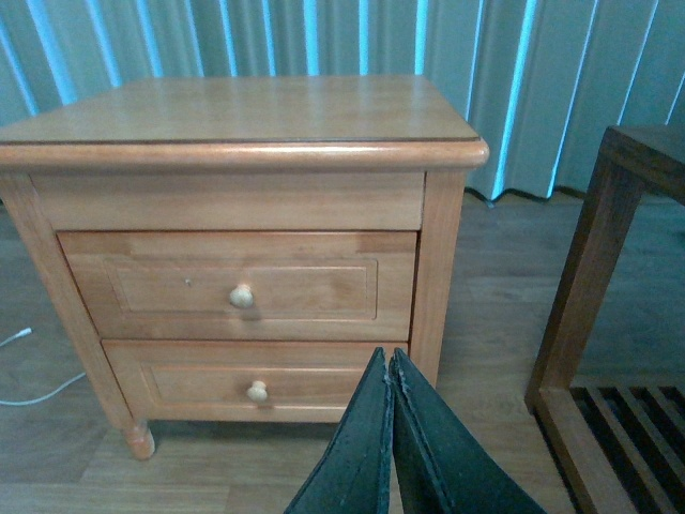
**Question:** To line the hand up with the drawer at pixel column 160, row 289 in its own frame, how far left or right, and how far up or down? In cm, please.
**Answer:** 21.1 cm to the left / 19.1 cm down

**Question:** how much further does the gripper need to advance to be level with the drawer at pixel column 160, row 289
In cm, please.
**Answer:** 31.3 cm

